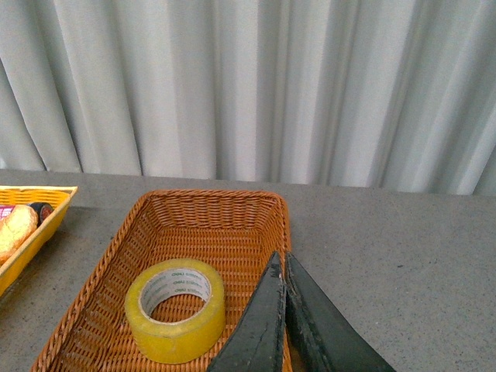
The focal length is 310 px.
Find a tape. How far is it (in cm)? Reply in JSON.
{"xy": [174, 342], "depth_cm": 31.1}
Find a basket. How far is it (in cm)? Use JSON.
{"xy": [231, 230], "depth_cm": 52.5}
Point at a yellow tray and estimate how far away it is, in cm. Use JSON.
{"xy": [59, 197], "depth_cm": 54.0}
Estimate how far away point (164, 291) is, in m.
0.390
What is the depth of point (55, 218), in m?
0.501
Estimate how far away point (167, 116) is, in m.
0.624
